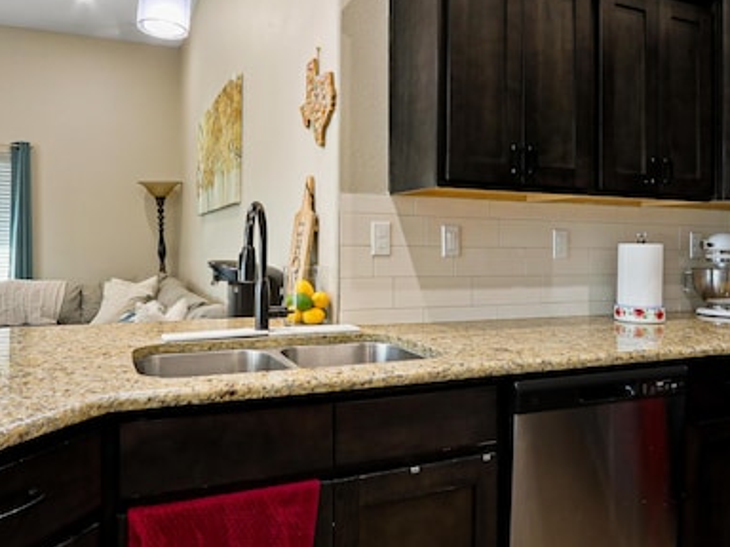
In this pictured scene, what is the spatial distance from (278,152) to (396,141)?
87 cm

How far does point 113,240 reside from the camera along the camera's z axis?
5.81 meters

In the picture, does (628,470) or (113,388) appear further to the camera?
(628,470)

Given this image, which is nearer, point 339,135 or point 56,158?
point 339,135

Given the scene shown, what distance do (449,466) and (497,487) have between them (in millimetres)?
168

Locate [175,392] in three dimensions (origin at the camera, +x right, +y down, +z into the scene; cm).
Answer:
(-39, 24, 117)

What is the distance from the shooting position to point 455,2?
179cm

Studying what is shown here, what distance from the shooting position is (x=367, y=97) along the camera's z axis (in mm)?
2097

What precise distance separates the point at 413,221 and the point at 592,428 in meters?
0.93

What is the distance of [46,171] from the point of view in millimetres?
5512

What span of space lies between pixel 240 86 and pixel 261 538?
9.44ft

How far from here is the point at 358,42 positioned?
207cm

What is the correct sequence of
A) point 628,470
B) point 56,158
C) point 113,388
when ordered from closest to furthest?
1. point 113,388
2. point 628,470
3. point 56,158

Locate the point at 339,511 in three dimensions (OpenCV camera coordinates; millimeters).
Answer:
(-63, 545, 1355)

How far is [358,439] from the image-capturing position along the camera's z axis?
4.51ft

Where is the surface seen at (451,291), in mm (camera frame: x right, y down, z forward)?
(330, 66, 2277)

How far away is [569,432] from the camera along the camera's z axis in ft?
5.30

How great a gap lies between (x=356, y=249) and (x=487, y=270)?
0.58 m

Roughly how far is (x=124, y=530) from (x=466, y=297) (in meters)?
1.51

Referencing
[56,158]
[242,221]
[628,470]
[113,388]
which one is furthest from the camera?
[56,158]

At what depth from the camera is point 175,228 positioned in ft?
19.9

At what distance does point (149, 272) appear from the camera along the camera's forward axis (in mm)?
5978

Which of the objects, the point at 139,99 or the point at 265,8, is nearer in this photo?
the point at 265,8
